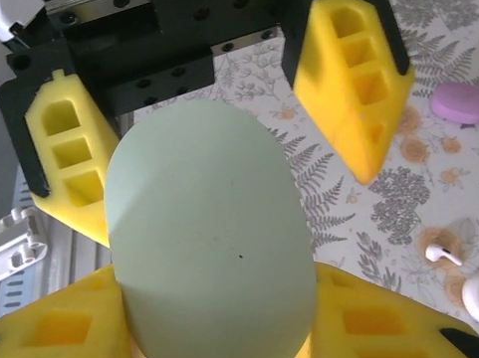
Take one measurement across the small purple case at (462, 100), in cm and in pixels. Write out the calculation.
Physical size ≈ 4.4 cm
Endpoints: (457, 121), (467, 83)
Size in the image = √((467 - 457)² + (121 - 83)²) = 39 px
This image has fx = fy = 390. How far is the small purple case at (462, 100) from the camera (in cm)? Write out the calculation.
Depth = focal length × physical size / size in the image = 390 × 4.4 / 39 = 44.0 cm
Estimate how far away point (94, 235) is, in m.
0.12
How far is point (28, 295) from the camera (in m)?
0.42
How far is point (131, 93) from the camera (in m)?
0.17
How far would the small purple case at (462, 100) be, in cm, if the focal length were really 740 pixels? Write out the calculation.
Depth = focal length × physical size / size in the image = 740 × 4.4 / 39 = 83.5 cm
